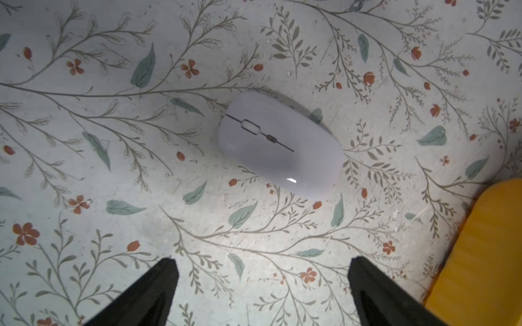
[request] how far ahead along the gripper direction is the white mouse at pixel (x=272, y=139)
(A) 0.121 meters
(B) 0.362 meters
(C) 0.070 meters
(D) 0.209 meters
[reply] C
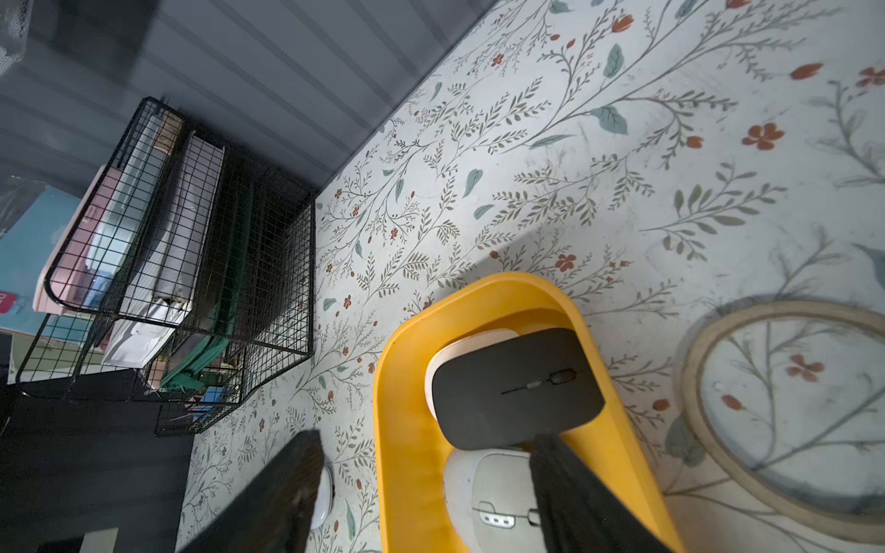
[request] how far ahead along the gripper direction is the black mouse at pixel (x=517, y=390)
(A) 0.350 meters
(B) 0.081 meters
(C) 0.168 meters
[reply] B
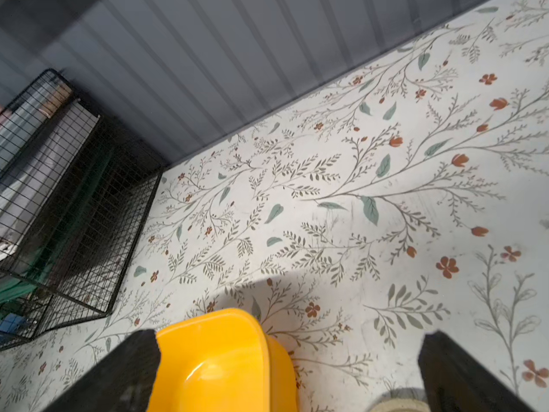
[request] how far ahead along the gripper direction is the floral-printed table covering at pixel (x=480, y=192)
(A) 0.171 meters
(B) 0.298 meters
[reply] A
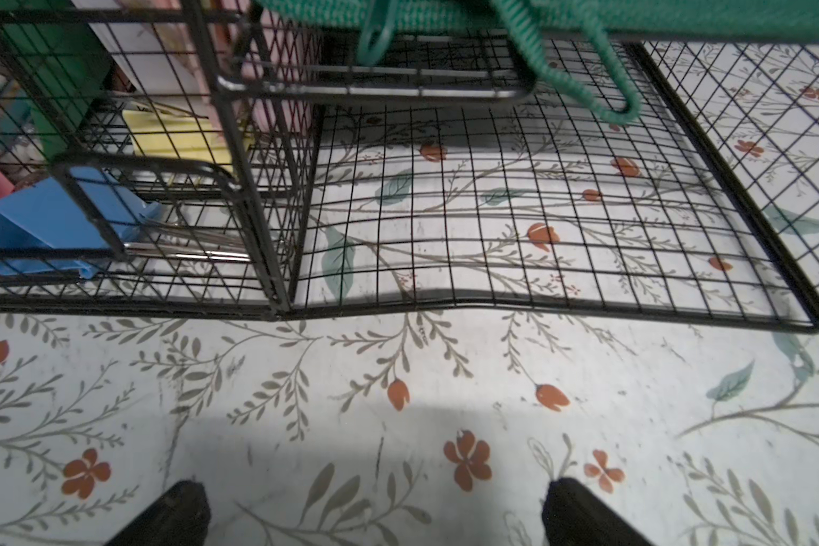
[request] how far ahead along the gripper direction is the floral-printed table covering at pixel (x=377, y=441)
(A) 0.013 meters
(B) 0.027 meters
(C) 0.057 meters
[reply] B
